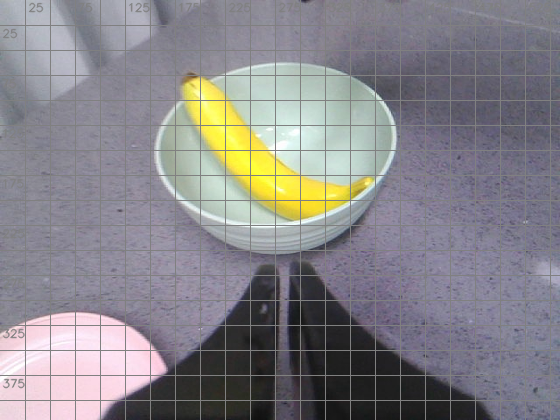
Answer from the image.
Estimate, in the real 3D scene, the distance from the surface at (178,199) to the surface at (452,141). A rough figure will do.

~31 cm

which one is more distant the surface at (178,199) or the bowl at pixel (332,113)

the bowl at pixel (332,113)

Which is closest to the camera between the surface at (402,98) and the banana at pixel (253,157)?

the banana at pixel (253,157)

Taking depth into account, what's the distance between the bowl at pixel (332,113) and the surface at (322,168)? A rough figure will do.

~5 cm

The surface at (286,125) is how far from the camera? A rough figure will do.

~44 cm

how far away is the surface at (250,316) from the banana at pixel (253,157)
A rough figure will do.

~28 cm

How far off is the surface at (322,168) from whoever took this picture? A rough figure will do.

~43 cm

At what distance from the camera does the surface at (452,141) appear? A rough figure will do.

~46 cm

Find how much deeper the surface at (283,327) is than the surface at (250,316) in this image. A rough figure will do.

~2 cm

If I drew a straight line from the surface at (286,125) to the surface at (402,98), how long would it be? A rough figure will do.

~16 cm

